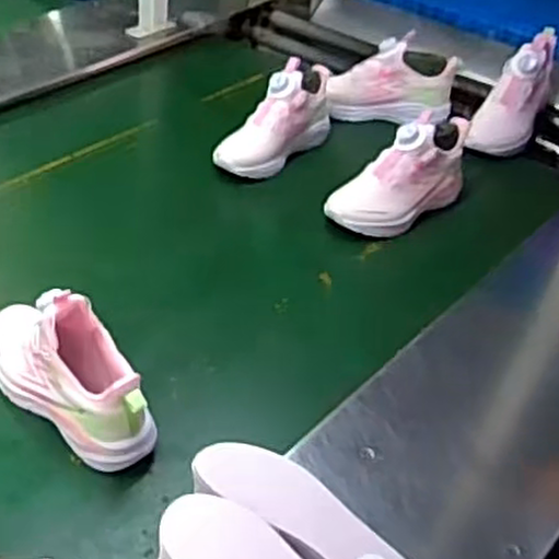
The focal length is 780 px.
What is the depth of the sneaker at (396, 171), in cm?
110.3
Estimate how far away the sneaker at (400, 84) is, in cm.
131.6
